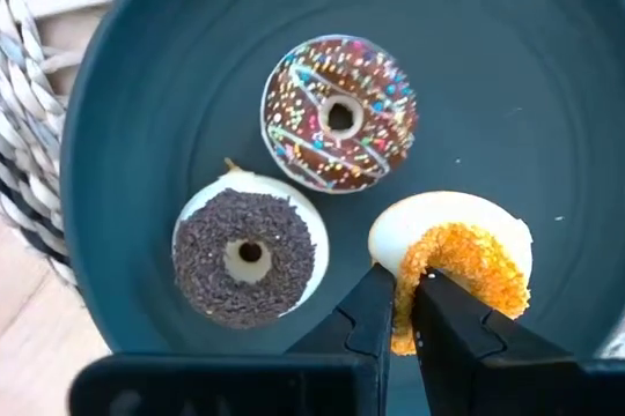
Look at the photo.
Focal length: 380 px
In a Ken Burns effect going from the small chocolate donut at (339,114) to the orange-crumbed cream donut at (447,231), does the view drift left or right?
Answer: Right
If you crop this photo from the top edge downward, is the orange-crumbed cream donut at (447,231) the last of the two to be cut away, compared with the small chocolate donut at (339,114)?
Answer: Yes
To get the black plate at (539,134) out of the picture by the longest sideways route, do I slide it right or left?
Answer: Left
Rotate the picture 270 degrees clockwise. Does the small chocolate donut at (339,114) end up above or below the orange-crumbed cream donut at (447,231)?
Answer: Below
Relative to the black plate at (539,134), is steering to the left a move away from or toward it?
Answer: Away from
